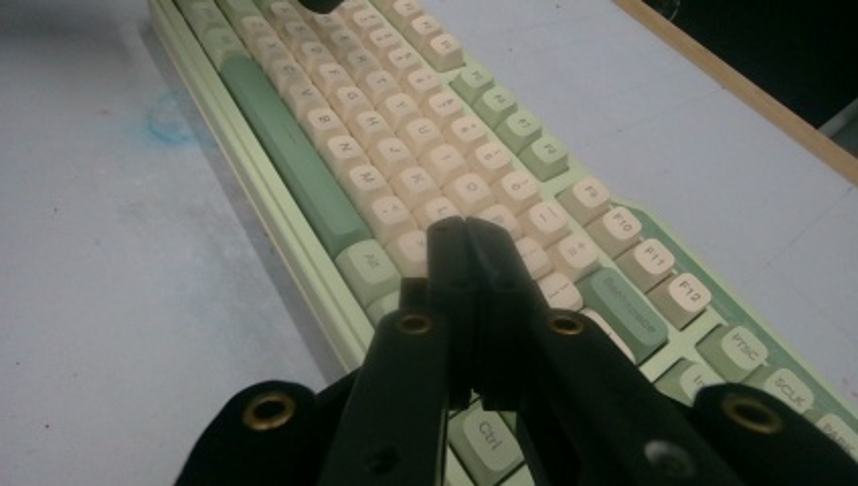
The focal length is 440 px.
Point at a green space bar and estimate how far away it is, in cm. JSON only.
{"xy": [328, 211], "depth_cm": 17.0}
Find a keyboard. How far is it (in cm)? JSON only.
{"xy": [379, 138], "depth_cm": 19.8}
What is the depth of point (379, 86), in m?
0.216
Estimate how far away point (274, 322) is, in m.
0.168
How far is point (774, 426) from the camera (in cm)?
5.6
